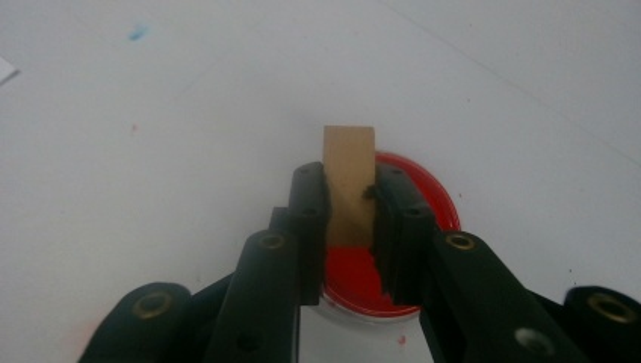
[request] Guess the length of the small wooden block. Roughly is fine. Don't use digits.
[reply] three centimetres
